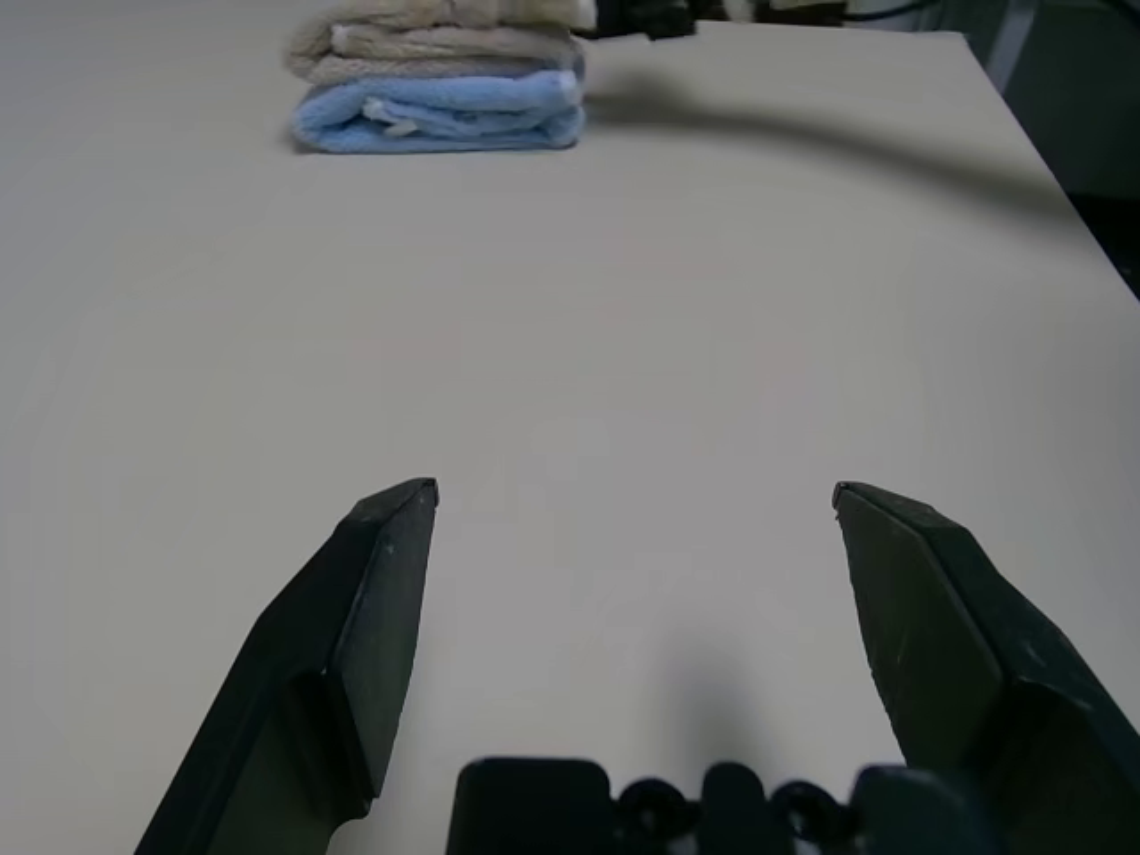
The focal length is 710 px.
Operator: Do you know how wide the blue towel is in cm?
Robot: 4.0 centimeters wide.
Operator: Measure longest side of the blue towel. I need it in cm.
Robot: That's around 17.4 centimeters.
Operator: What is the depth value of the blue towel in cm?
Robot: I'd estimate 42.1 centimeters.
